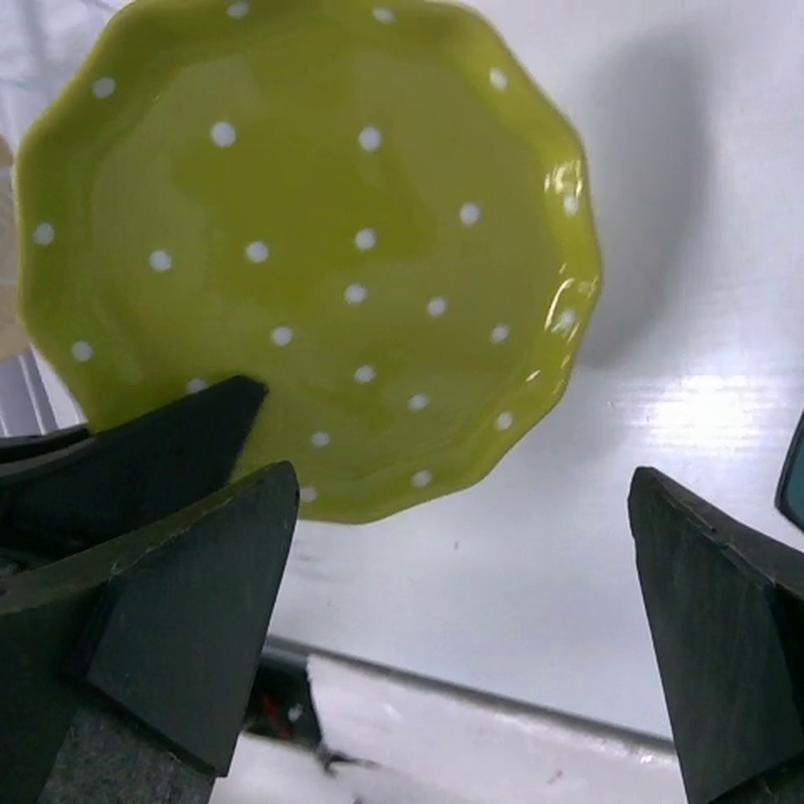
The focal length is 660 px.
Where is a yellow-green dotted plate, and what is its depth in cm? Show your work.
Pixel: (324, 200)
Edge pixels: (22, 261), (598, 261)
Size in pixels = 598 − 22 = 576 px
Real size ≈ 18.4 cm
Depth = focal length × real size / size in pixels = 660 × 18.4 / 576 = 21.1 cm
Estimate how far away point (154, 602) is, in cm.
8.7
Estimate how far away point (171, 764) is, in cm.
9.2
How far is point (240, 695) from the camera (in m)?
0.117
